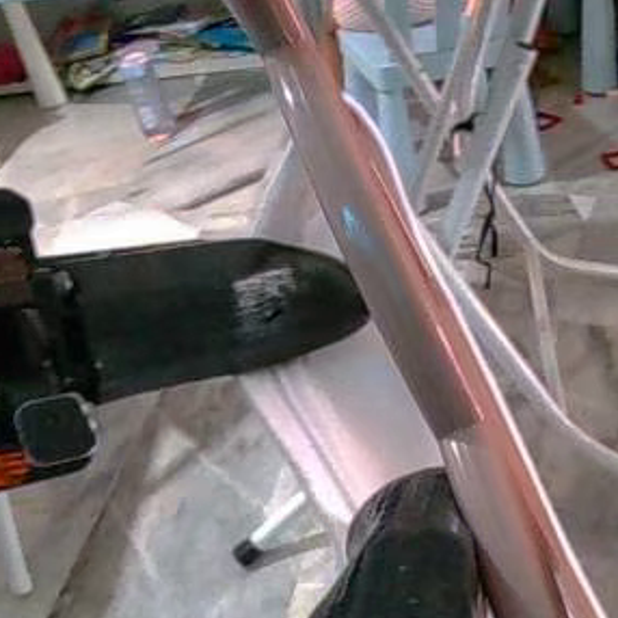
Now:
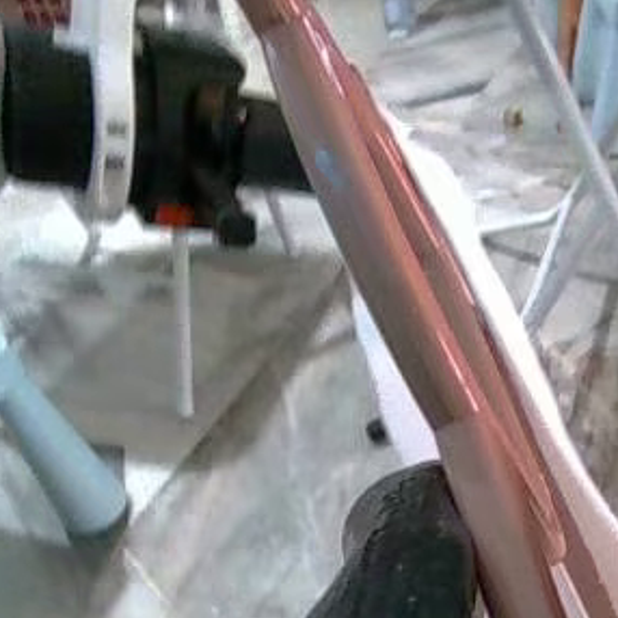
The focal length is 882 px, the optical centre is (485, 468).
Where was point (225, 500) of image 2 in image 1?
out of view
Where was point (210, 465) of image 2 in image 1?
out of view
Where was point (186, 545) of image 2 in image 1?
out of view
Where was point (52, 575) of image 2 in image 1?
out of view
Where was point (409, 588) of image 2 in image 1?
on the gripper
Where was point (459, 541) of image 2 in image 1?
on the gripper
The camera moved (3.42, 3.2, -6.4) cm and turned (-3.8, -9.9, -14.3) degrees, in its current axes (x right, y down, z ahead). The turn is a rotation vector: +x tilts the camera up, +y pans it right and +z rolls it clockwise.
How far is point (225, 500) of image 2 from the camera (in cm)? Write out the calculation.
Match in image 1: out of view, so can't triangulate
Depth ~ 117.6 cm
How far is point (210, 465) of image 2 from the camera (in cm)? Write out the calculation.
Match in image 1: out of view, so can't triangulate
Depth ~ 122.1 cm
